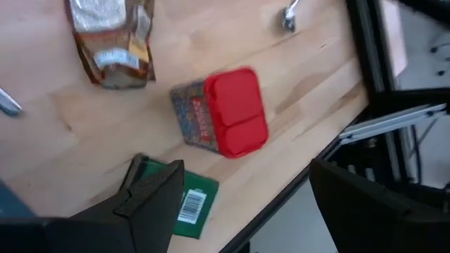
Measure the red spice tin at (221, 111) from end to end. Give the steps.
True span ≈ 6.3 cm
Edge pixels: (210, 75), (236, 157)
Span in pixels = sqrt((236 - 210)^2 + (157 - 75)^2) = 86 px
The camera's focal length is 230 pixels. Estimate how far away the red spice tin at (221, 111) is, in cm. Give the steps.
Depth = focal length * true span / span in pixels = 230 * 6.3 / 86 = 16.8 cm
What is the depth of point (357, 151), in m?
0.49
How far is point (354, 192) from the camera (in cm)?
7.4
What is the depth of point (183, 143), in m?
0.24
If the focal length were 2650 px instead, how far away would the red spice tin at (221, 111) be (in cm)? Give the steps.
Depth = focal length * true span / span in pixels = 2650 * 6.3 / 86 = 194.1 cm
